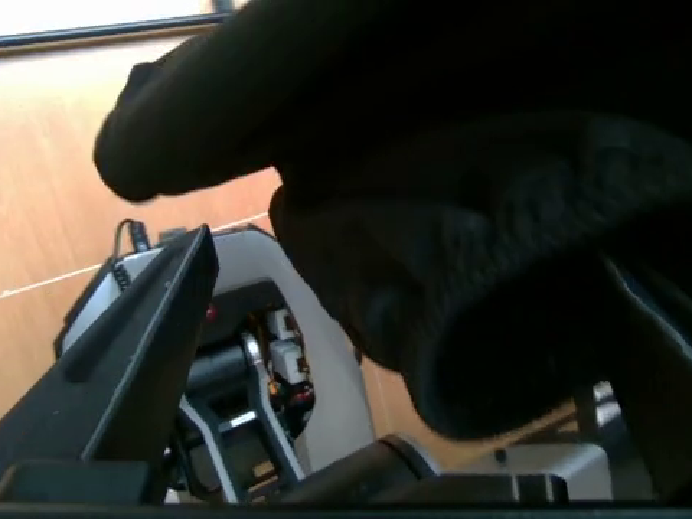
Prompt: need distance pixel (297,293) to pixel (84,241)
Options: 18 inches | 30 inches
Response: 18 inches

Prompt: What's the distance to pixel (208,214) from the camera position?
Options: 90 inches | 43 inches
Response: 43 inches

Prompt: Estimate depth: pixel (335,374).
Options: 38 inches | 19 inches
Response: 38 inches

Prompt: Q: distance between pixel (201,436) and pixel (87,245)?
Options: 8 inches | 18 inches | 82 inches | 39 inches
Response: 18 inches

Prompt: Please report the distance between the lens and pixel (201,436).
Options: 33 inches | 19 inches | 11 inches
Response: 33 inches

